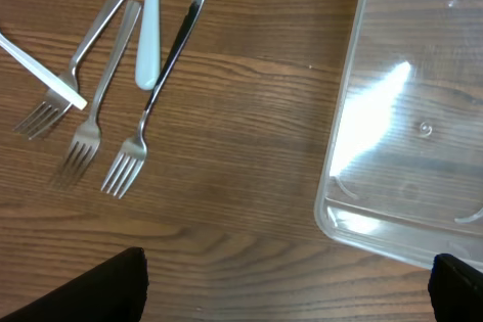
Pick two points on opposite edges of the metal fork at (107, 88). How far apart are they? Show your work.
Real size ≈ 17.7 cm
Edges: (65, 187), (141, 9)
Apparent size = √((141 − 65)² + (187 − 9)²) = 194 px
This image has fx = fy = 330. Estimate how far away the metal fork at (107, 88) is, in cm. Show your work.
Distance from the camera = focal length × real size / apparent size = 330 × 17.7 / 194 = 30.1 cm
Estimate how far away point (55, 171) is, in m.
0.301
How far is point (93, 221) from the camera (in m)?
0.299
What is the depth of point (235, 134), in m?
0.302
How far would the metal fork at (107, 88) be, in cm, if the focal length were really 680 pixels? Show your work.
Distance from the camera = focal length × real size / apparent size = 680 × 17.7 / 194 = 62.0 cm
